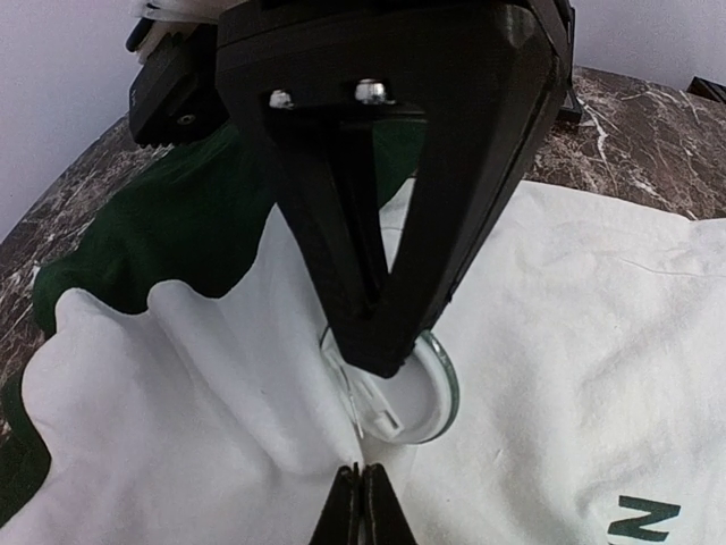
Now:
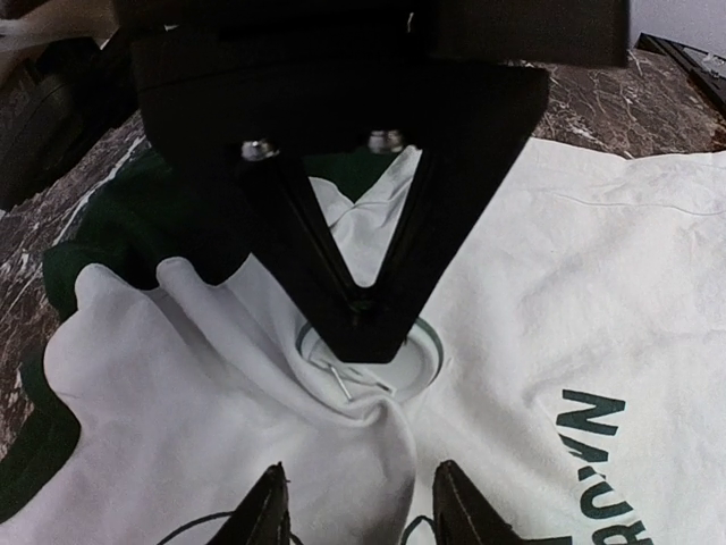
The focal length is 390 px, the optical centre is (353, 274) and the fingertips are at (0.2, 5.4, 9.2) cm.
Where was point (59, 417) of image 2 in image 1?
[32, 446]
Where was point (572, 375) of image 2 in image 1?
[629, 477]
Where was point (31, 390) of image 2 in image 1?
[10, 414]
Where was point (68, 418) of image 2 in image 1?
[40, 448]
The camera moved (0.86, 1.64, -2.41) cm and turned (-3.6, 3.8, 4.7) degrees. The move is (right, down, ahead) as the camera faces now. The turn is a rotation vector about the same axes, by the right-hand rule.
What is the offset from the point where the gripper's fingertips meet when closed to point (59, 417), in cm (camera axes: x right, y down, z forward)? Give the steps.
Match in image 1: (32, 446)
Lens distortion: too large to triangulate
Depth ≈ 14.1 cm
Right of the camera ≈ -14.1 cm
Down from the camera ≈ 6.8 cm
From the fingertips = (right, down, depth) - fingertips = (-14.1, 6.8, 14.1) - (0.2, 5.4, 9.2) = (-14.3, 1.4, 4.9) cm
Is that point where the fingertips would close? no
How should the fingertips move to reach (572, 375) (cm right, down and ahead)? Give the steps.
Match in image 1: (629, 477)
Lens distortion: too large to triangulate
Depth ≈ 13.4 cm
Right of the camera ≈ 8.7 cm
Down from the camera ≈ 4.0 cm
From the fingertips = (right, down, depth) - fingertips = (8.7, 4.0, 13.4) - (0.2, 5.4, 9.2) = (8.5, -1.4, 4.2) cm
Is that point where the fingertips would close? no
